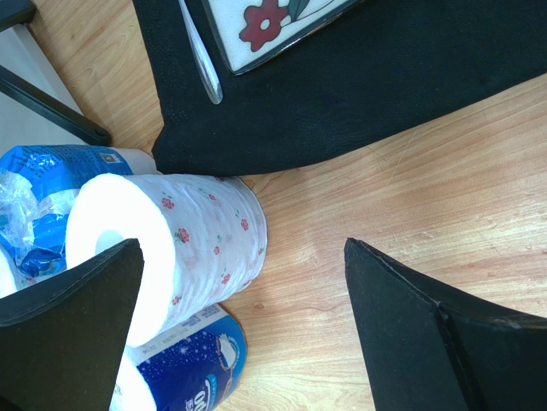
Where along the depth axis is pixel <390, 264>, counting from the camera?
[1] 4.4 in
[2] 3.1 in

1

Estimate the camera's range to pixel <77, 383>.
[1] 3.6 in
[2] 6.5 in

1

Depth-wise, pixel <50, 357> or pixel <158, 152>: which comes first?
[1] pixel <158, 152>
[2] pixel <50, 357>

2

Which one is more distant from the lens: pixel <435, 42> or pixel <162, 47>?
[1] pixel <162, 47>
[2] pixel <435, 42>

1

